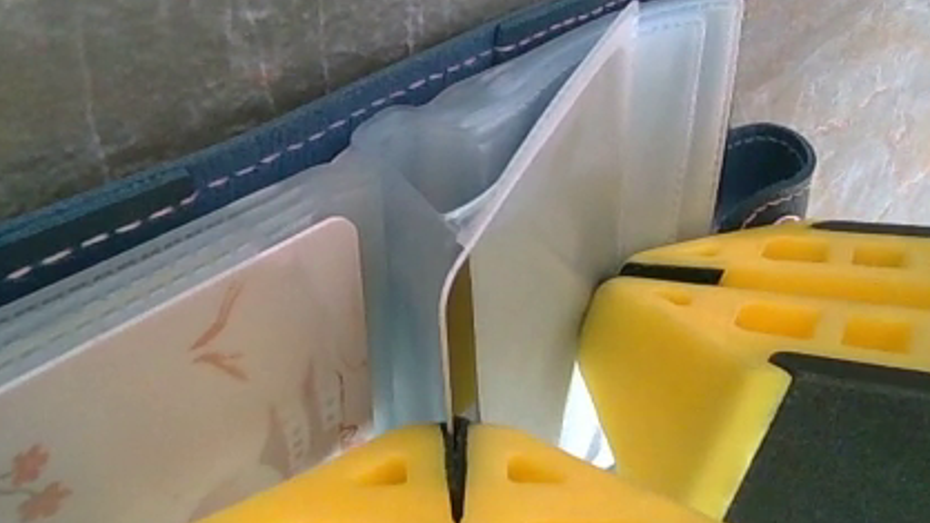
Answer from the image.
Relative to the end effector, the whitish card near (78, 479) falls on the left.
